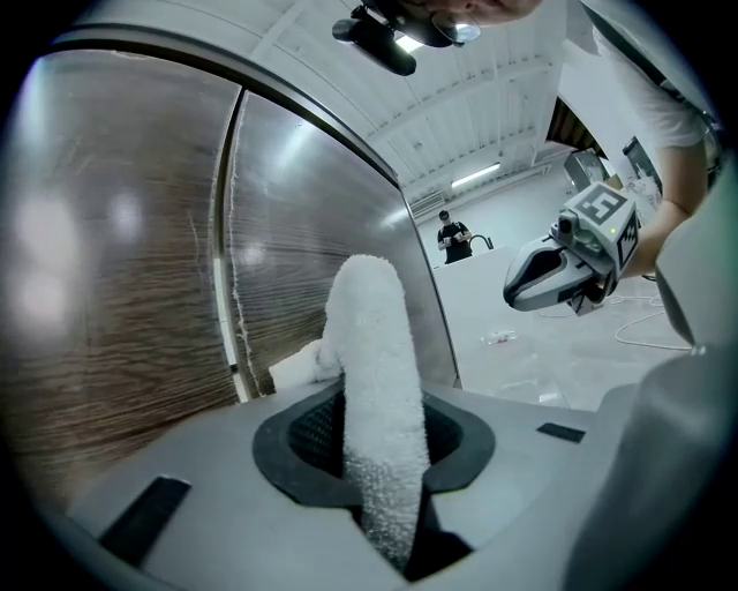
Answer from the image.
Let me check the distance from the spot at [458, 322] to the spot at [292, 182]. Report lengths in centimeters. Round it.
133

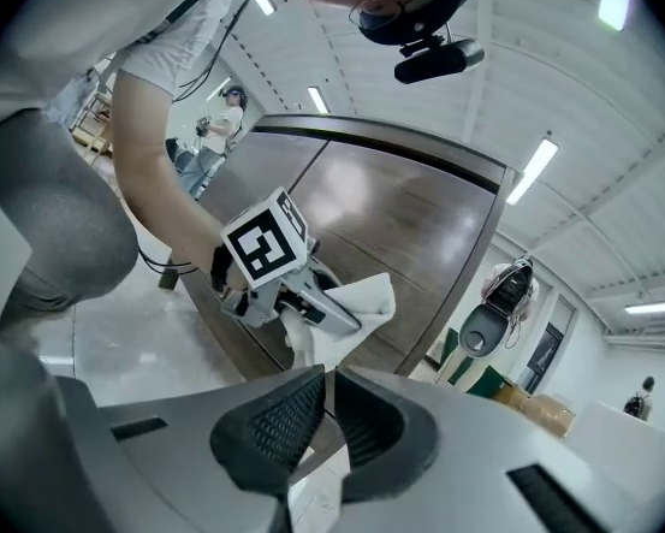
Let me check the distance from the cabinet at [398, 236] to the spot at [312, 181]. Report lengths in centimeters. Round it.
24

